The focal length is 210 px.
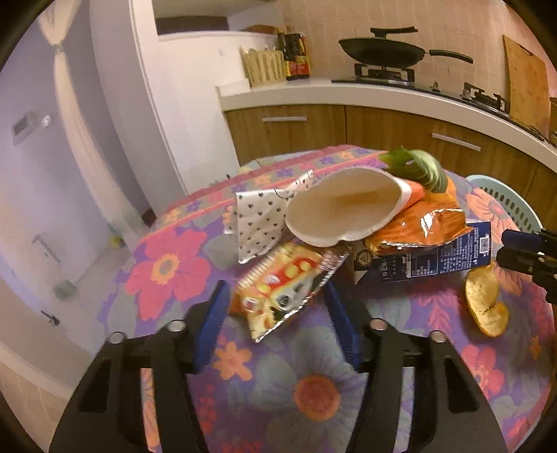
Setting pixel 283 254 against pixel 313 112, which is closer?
pixel 283 254

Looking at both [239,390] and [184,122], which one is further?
[184,122]

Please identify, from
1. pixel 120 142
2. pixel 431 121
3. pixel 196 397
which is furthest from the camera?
pixel 120 142

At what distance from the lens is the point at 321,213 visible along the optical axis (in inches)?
5.32

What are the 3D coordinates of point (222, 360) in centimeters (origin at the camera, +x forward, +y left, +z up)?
(14.4, 4.4, -10.3)

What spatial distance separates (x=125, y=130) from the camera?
52.4 cm

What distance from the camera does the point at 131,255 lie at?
25.3 centimetres

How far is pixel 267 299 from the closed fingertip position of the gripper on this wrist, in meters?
0.013

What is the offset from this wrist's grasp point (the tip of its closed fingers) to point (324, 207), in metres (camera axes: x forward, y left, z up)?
(0.002, -0.029, 0.049)

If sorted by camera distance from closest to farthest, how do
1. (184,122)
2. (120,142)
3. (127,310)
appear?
(127,310) → (184,122) → (120,142)

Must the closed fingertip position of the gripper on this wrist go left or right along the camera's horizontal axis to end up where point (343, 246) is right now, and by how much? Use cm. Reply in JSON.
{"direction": "right", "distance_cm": 4.3}

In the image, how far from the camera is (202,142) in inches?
22.96

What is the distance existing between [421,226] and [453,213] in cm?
3.1

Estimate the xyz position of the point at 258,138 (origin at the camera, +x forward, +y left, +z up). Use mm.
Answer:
(647, 65, 297)

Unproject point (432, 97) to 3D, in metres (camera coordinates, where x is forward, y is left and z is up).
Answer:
(0.322, -0.353, 0.307)

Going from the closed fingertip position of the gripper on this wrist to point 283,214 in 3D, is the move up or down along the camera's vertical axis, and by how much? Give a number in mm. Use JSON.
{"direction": "up", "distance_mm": 47}

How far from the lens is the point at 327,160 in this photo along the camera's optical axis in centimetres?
33.9

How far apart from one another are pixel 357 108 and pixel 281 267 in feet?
1.580

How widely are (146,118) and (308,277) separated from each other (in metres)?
0.582

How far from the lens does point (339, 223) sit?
0.125 m

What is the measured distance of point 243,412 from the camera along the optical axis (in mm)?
111

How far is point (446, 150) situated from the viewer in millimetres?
383

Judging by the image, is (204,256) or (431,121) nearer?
(204,256)

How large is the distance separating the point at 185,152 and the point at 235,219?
0.491 meters

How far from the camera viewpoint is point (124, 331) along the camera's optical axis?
0.550 feet

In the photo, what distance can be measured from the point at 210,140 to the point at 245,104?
156mm

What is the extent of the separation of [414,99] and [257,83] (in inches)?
21.29
